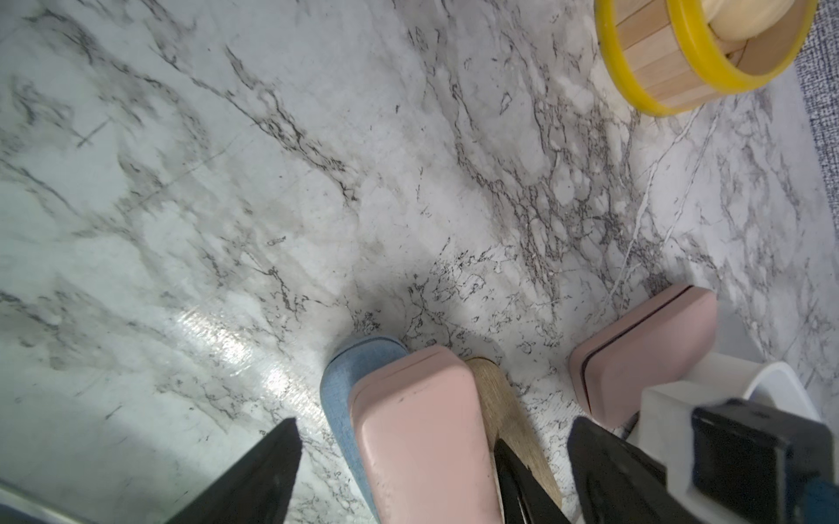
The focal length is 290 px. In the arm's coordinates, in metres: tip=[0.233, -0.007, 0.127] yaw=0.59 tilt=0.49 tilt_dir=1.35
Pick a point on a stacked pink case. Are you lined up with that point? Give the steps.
Stacked pink case: pixel (422, 431)
Where the gripper would land: (366, 321)
Error right in the picture ~ 0.016 m
Error up in the picture ~ -0.037 m
Picture right, in the arm's axes = (cos(yaw), sin(yaw)) = (cos(0.59), sin(0.59)) = (0.831, 0.556)
Picture up, in the arm's axes = (-sin(yaw), cos(yaw)) = (-0.556, 0.831)
Move = error right * picture right + error up * picture up = 0.016 * (0.831, 0.556) + (-0.037) * (-0.556, 0.831) = (0.034, -0.022) m
Target = tip + move = (0.233, -0.007) + (0.034, -0.022) = (0.267, -0.029) m
Distance to move = sqrt(0.034**2 + (-0.022)**2) = 0.040 m
Lined up (within 0.02 m)? 0.040 >= 0.02, so no
